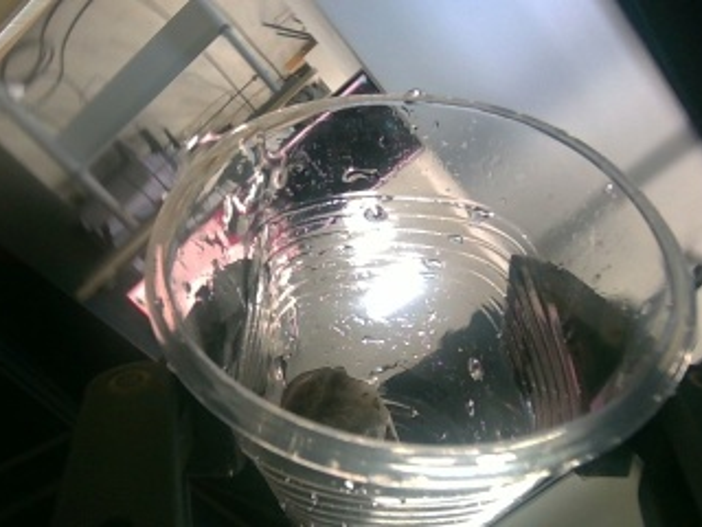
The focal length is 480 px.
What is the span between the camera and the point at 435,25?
58.53 inches

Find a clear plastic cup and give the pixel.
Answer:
(422,306)

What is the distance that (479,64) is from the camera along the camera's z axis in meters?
1.51

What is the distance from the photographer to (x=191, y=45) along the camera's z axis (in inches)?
62.83

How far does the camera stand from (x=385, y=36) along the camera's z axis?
1.54 m

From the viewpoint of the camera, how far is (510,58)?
58.22 inches
